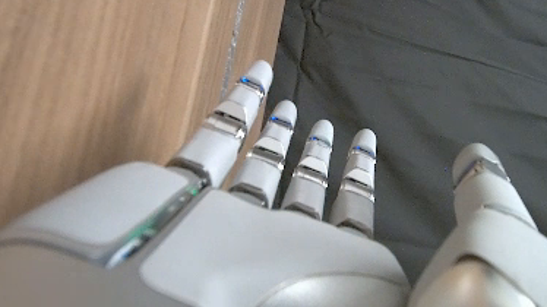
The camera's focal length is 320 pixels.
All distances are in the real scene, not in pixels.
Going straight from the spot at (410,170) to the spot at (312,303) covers 598 mm.
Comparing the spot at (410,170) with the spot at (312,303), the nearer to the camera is the spot at (312,303).
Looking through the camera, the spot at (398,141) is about 609 mm away.
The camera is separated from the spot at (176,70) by 249 mm.
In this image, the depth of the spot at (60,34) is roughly 148 mm.
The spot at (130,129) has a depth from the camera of 208 mm.
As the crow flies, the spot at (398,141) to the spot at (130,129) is 519 mm.
